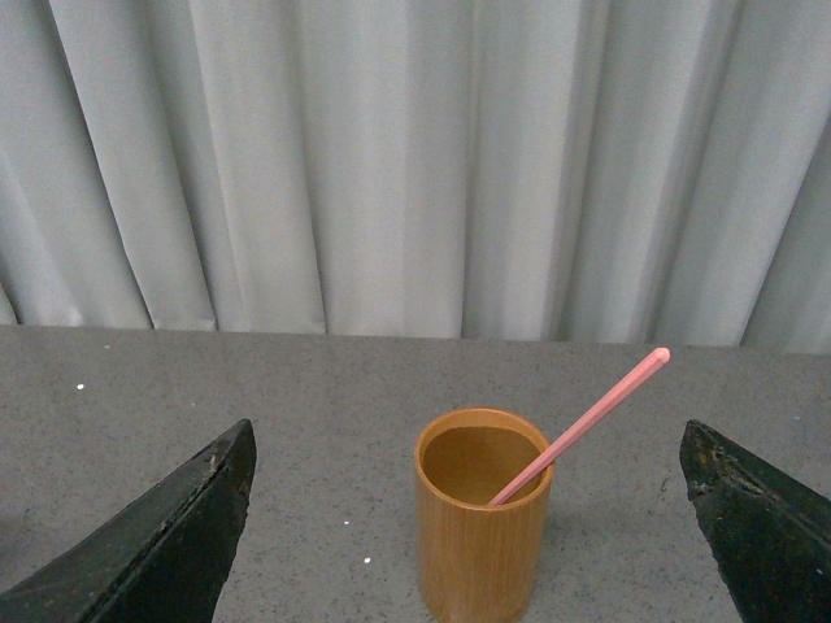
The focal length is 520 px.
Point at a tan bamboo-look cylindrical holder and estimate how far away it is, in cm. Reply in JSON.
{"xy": [477, 548], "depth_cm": 29.0}
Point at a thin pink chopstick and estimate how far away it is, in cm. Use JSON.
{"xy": [653, 362], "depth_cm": 24.5}
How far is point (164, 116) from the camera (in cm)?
53.8
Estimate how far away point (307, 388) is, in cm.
55.7
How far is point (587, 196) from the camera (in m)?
0.590
